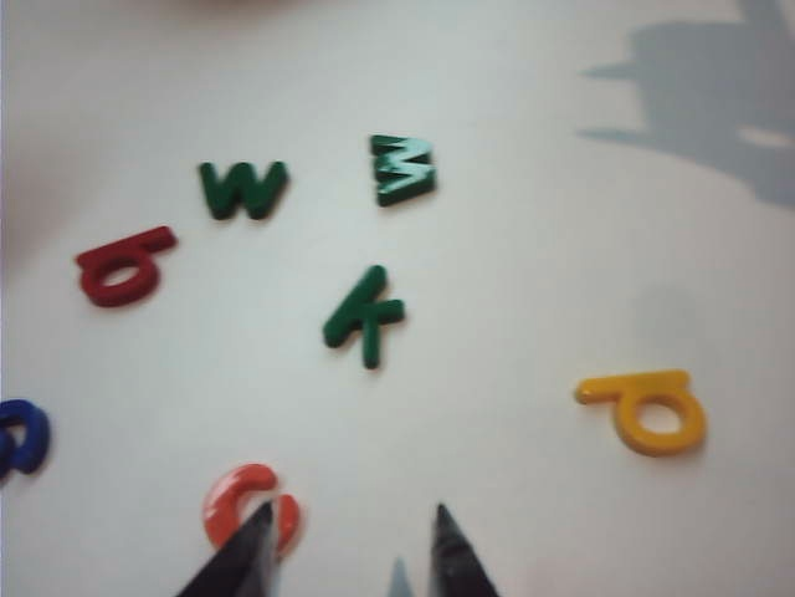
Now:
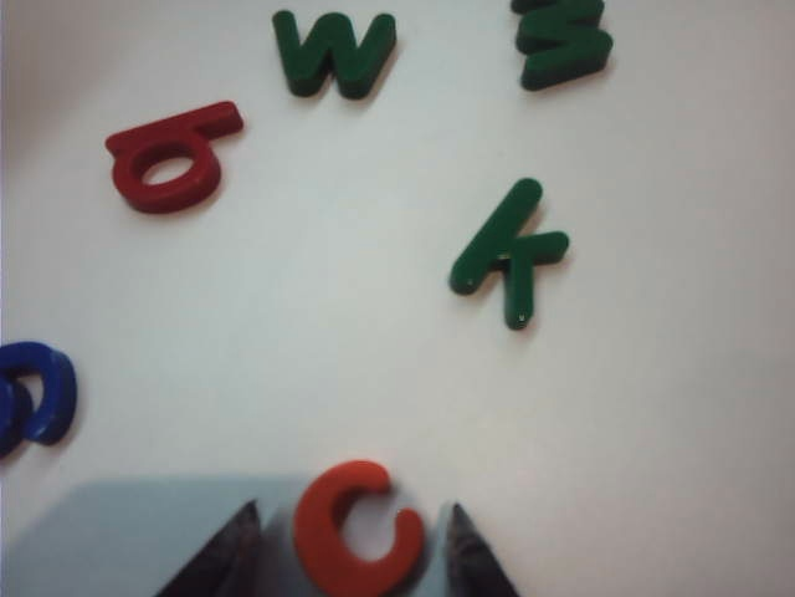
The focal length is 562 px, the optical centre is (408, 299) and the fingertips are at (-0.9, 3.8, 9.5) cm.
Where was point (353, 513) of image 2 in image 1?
[245, 499]
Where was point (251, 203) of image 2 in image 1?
[181, 295]
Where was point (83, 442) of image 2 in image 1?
[55, 469]
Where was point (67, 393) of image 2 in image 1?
[42, 437]
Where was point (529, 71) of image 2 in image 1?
[381, 194]
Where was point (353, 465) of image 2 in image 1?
[247, 467]
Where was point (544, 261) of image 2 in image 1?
[388, 321]
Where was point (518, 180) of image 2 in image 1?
[369, 266]
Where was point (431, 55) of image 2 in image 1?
[314, 187]
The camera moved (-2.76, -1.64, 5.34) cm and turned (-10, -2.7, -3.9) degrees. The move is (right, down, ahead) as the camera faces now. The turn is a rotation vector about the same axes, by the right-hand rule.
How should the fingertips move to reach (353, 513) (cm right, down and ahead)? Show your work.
Match in image 1: (245, 499)
Lens distortion: small
Corrected for the turn = (245, 499) rotated by (10, 2.7, 3.9) degrees = (270, 382)
Parallax in y = 382 - 513 = -131 px
Pixels from centre = 382 - 299 = 83 px
Depth = (focal length * move down - pixels from centre * move ahead) / parallax = (562 * (-1.64) - 83 * 5.34) / (-131) = (-921.68 - 443.22) / (-131) = -1364.9 / (-131) = 10.4 cm
Right of the camera = (x - centre x) * depth / focal length = (353 - 408) * 10.4 / 562 = -1.0 cm
Down from the camera = (y - centre y) * depth / focal length = (513 - 299) * 10.4 / 562 = 4.0 cm
From the fingertips = (right, down, depth) - fingertips = (-1.0, 4.0, 10.4) - (-0.9, 3.8, 9.5) = (-0.1, 0.2, 0.9) cm
Between the fingers? maybe
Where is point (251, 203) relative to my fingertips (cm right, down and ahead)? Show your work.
Match in image 1: (181, 295)
Lens distortion: small
Corrected for the turn = (181, 295) rotated by (10, 2.7, 3.9) degrees = (211, 182)
Parallax in x = 211 - 251 = -40 px
Pixels from centre = 211 - 408 = -197 px
Depth = (focal length * move right - pixels from centre * move ahead) / parallax = (562 * (-2.76) - (-197) * 5.34) / (-40) = (-1551.12 - (-1051.98)) / (-40) = -499.14 / (-40) = 12.5 cm
Right of the camera = (x - centre x) * depth / focal length = (251 - 408) * 12.5 / 562 = -3.5 cm
Down from the camera = (y - centre y) * depth / focal length = (203 - 299) * 12.5 / 562 = -2.1 cm
From the fingertips = (right, down, depth) - fingertips = (-3.5, -2.1, 12.5) - (-0.9, 3.8, 9.5) = (-2.6, -5.9, 3.0) cm
Between the fingers? no
